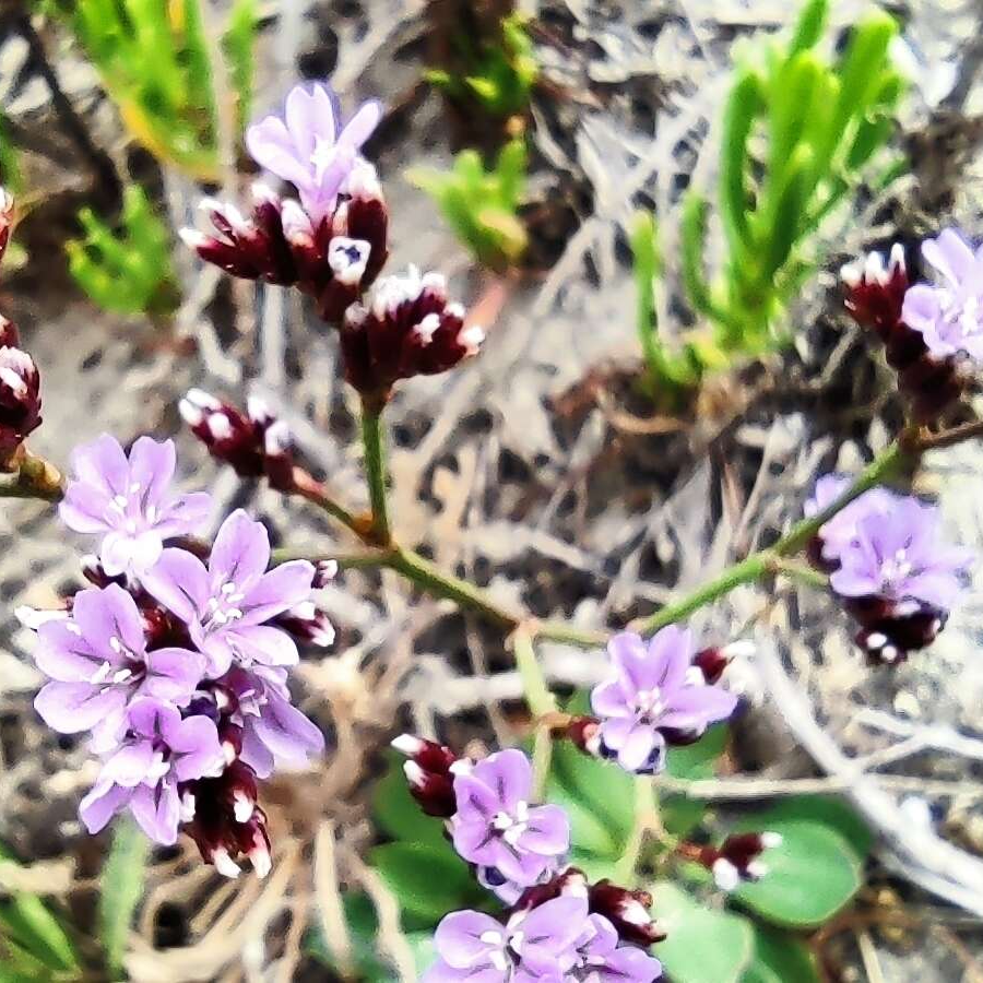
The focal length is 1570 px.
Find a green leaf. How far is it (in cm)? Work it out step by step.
Position in the image: (120, 890)
Edges: (114, 976), (131, 822)
Span in the image = sqrt((131 - 114)^2 + (976 - 822)^2) = 155 px
Actual span ≈ 1.4 cm
Distance from the camera = focal length * actual span / span in the image = 1570 * 1.4 / 155 = 14.2 cm
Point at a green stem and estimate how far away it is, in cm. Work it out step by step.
Position in the image: (778, 549)
Edges: (644, 634), (913, 451)
Span in the image = sqrt((913 - 644)^2 + (634 - 451)^2) = 325 px
Actual span ≈ 2.4 cm
Distance from the camera = focal length * actual span / span in the image = 1570 * 2.4 / 325 = 11.6 cm
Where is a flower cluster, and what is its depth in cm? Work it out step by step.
Position in the image: (176, 654)
Edges: (134, 445), (222, 872)
Span in the image = sqrt((222 - 134)^2 + (872 - 445)^2) = 436 px
Actual span ≈ 2.6 cm
Distance from the camera = focal length * actual span / span in the image = 1570 * 2.6 / 436 = 9.4 cm
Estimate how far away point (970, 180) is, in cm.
14.5
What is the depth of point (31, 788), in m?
0.152
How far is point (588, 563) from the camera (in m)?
0.147
